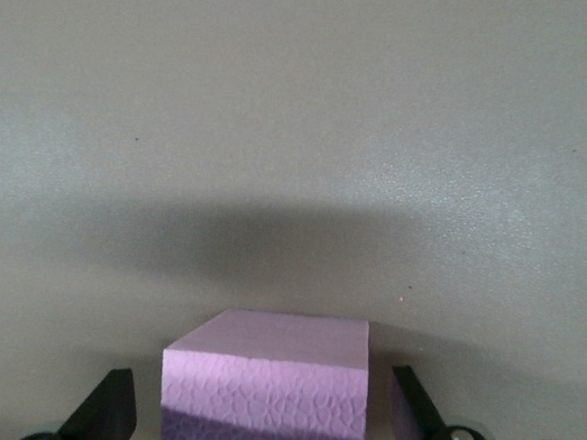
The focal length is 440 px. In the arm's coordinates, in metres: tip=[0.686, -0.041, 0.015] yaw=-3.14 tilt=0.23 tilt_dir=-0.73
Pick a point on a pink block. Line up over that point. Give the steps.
Pink block: pixel (265, 387)
Spot straight below the gripper: (263, 373)
Gap right in the image ≈ 0.010 m
Gap up in the image ≈ 0.008 m, ignoring height (the point only appears below the landing spot because of the viewpoint)
Image right, in the arm's axes = (cos(yaw), sin(yaw)) = (cos(-3.14), sin(-3.14)) = (-1.000, -0.002)
Image up, in the arm's axes = (-sin(yaw), cos(yaw)) = (0.002, -1.000)
Move = gap right × image right + gap up × image up = 0.010 × (-1.000, -0.002) + 0.008 × (0.002, -1.000) = (-0.010, -0.008) m
New position = tip + move = (0.686, -0.041) + (-0.010, -0.008) = (0.676, -0.049) m
Distance to move = √((-0.010)² + (-0.008)²) = 0.013 m
Lined up already (within 0.02 m)? 0.013 < 0.02, so yes
